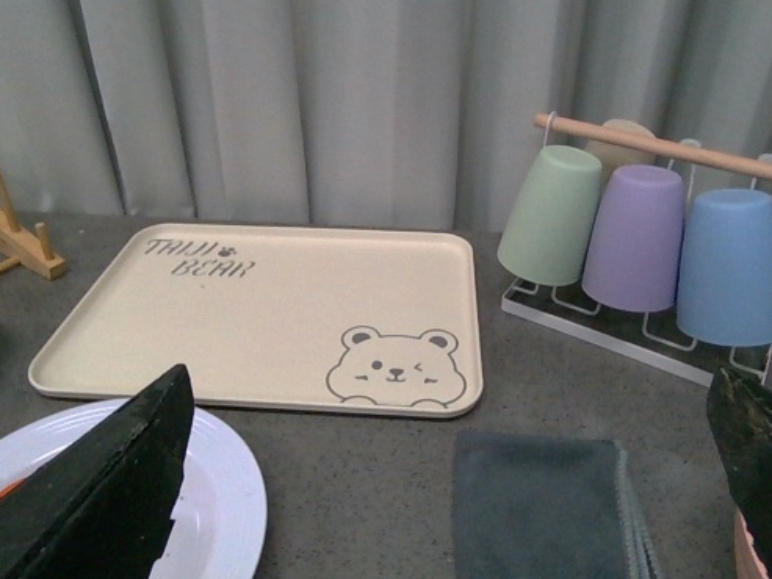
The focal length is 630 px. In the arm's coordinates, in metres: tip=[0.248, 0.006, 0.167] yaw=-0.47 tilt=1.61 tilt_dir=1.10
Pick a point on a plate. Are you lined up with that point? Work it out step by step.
Plate: at (207, 565)
Spot straight below the gripper: below the image
Error right in the image ≈ -0.117 m
Error up in the image ≈ 0.150 m
Image right, in the arm's axes = (cos(yaw), sin(yaw)) = (cos(-0.47), sin(-0.47)) = (0.892, -0.453)
Image up, in the arm's axes = (-sin(yaw), cos(yaw)) = (0.453, 0.892)
Move = error right × image right + error up × image up = -0.117 × (0.892, -0.453) + 0.150 × (0.453, 0.892) = (-0.036, 0.187) m
Goal = tip + move = (0.248, 0.006) + (-0.036, 0.187) = (0.212, 0.193) m
Distance to move = √((-0.036)² + 0.187²) = 0.190 m
Lined up (within 0.02 m)? 0.190 ≥ 0.02, so no
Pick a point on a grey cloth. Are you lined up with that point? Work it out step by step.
Grey cloth: at (548, 521)
Spot straight below the gripper: below the image
Error right in the image ≈ 0.090 m
Error up in the image ≈ 0.190 m
Image right, in the arm's axes = (cos(yaw), sin(yaw)) = (cos(-0.47), sin(-0.47)) = (0.892, -0.453)
Image up, in the arm's axes = (-sin(yaw), cos(yaw)) = (0.453, 0.892)
Move = error right × image right + error up × image up = 0.090 × (0.892, -0.453) + 0.190 × (0.453, 0.892) = (0.166, 0.129) m
Goal = tip + move = (0.248, 0.006) + (0.166, 0.129) = (0.414, 0.135) m
Distance to move = √(0.166² + 0.129²) = 0.210 m
Lined up (within 0.02 m)? 0.210 ≥ 0.02, so no
